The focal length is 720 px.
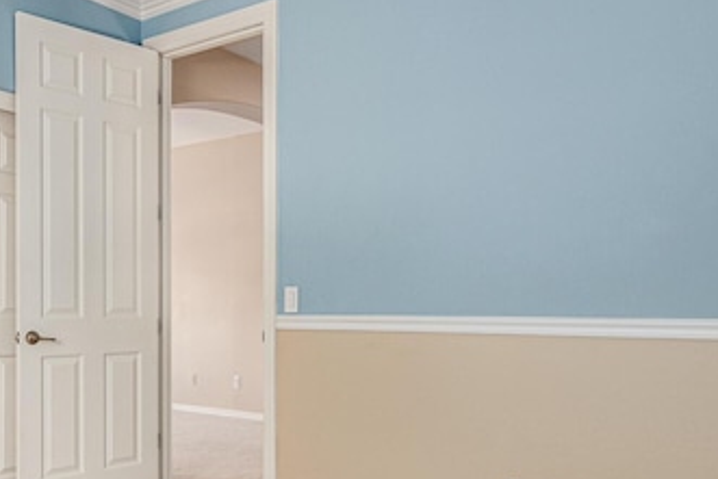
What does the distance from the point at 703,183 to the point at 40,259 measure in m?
2.69

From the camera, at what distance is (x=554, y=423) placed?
8.40 feet

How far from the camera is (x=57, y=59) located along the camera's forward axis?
3.38 m

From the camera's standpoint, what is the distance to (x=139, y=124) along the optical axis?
369 cm

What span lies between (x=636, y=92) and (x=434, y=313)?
105 centimetres

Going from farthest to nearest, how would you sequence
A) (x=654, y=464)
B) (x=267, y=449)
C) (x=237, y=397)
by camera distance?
(x=237, y=397) → (x=267, y=449) → (x=654, y=464)

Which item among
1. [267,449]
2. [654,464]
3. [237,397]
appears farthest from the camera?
[237,397]

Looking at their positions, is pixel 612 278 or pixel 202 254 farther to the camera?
pixel 202 254

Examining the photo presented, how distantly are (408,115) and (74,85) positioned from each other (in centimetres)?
164

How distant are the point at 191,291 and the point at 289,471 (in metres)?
4.22

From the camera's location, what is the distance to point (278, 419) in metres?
3.22

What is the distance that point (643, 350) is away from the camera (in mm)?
2432

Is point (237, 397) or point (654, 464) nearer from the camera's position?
point (654, 464)

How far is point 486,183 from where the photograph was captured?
9.13ft

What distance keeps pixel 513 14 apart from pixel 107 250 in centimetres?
213

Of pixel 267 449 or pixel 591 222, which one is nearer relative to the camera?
pixel 591 222

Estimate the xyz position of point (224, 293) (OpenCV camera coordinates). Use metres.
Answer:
(-1.31, 0.53, 6.86)

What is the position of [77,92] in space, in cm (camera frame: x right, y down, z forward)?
(-135, -70, 343)

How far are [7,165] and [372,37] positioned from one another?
5.79 ft

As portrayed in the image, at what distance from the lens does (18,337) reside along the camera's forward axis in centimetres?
311

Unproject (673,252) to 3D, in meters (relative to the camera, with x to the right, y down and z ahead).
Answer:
(1.02, 0.05, 2.41)

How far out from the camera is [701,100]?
7.93 feet

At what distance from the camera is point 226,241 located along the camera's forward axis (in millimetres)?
6880
